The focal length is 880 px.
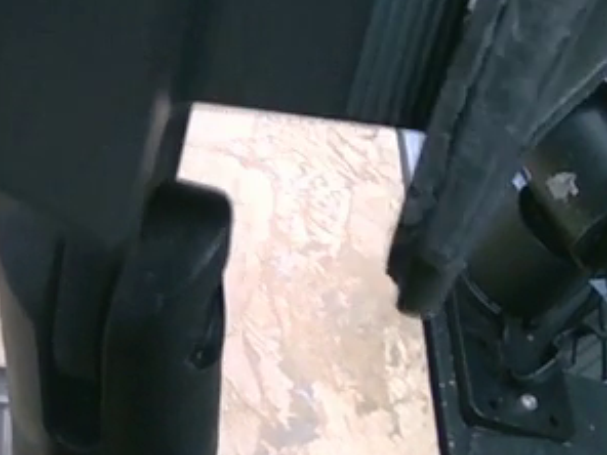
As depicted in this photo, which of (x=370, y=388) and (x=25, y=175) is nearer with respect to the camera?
(x=25, y=175)

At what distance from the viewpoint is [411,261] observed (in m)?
0.084

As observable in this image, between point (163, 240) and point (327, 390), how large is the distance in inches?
15.06

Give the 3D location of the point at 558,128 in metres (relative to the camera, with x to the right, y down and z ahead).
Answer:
(0.124, -0.048, 0.465)

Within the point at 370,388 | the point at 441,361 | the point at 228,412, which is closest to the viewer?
the point at 228,412

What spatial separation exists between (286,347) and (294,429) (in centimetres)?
4.8

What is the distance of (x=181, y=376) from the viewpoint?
8.3 centimetres

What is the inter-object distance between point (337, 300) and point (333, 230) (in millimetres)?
52

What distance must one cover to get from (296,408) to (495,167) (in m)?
0.366

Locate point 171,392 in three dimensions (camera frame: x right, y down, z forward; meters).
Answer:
(-0.013, 0.016, 0.083)

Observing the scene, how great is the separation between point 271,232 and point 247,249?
0.079ft

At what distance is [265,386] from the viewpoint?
0.432m

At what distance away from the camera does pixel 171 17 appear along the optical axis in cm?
6.4

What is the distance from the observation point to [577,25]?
0.081 meters

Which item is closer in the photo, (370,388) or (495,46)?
(495,46)

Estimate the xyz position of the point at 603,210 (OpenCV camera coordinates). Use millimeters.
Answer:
(142, -7, 450)

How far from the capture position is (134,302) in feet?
0.250

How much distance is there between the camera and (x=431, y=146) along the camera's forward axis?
82mm

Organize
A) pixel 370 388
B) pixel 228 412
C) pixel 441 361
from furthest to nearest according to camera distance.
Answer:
pixel 441 361, pixel 370 388, pixel 228 412

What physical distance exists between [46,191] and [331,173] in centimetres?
50.3

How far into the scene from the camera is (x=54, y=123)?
6.1 cm

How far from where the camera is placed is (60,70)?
60 millimetres

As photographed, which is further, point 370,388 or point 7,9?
point 370,388
